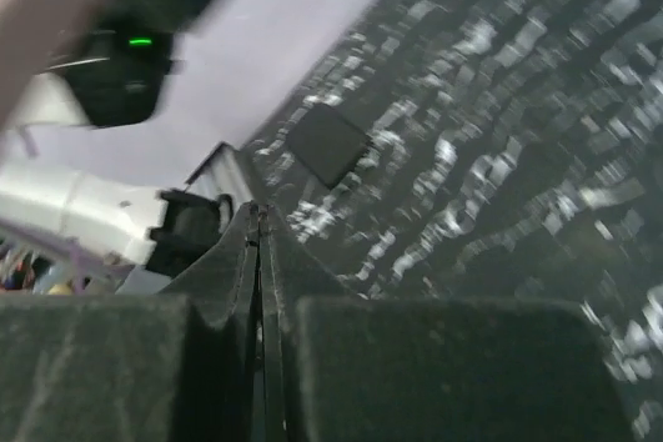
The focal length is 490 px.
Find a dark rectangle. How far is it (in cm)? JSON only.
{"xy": [327, 144], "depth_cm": 60.2}
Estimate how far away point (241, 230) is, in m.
0.118
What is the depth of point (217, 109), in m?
0.786
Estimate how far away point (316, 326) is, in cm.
3.4
